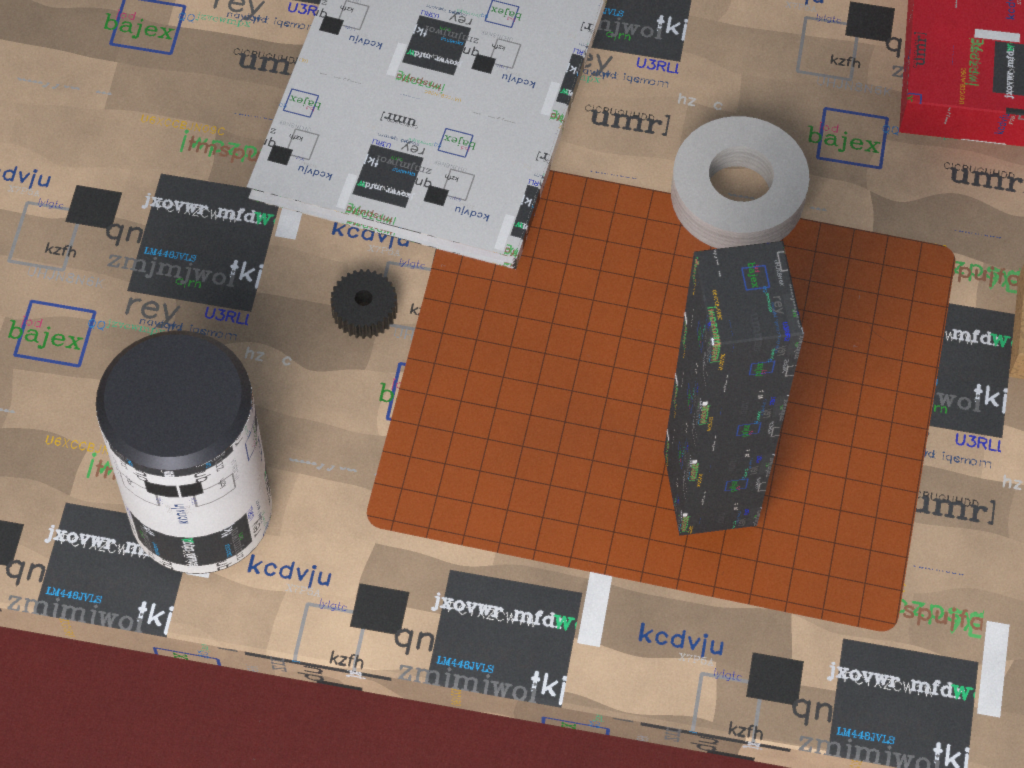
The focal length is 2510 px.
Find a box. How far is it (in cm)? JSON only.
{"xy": [731, 385], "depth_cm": 102.7}
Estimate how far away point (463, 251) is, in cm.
122.9
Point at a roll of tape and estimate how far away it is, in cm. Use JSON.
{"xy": [751, 153], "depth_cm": 124.1}
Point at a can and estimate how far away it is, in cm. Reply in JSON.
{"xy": [186, 450], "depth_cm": 104.7}
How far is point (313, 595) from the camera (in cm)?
114.9
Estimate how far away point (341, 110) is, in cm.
125.3
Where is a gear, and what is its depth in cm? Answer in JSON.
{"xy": [368, 314], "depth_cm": 120.1}
